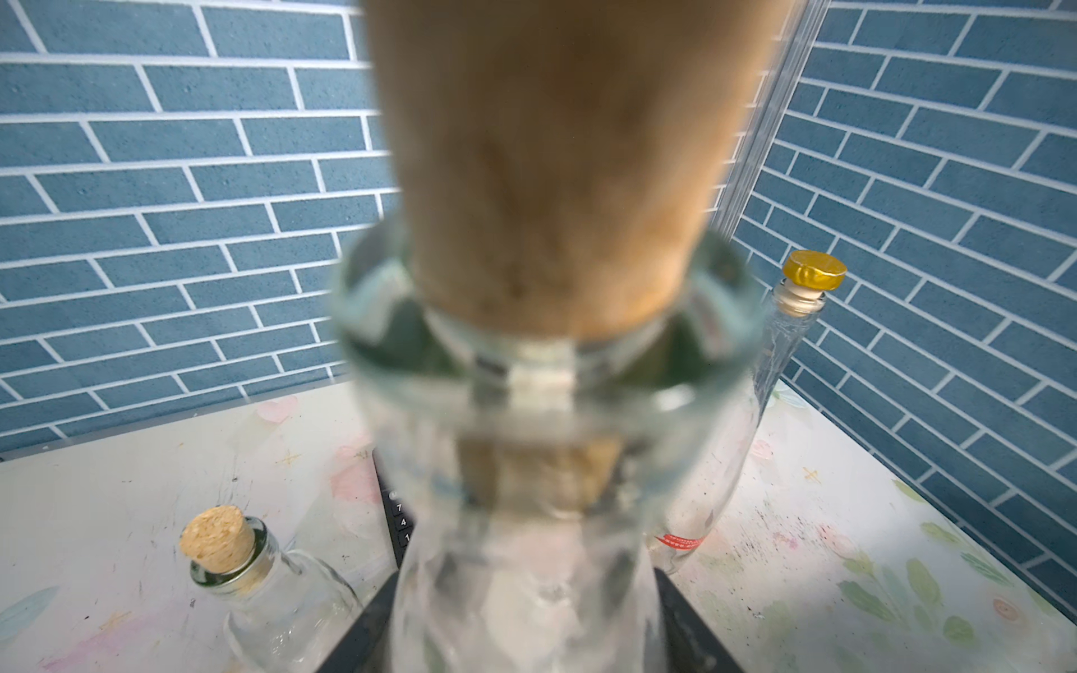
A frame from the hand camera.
Estimate the cork located at <219, 536>'s real width, not how big it looks in the image. I need it in cm. 2.8 cm.
Report the depth value at the cork located at <219, 536>. I need it in cm. 16.2 cm.
Depth to the tall bottle located at <813, 272>, please. I need it in cm. 20.4 cm.
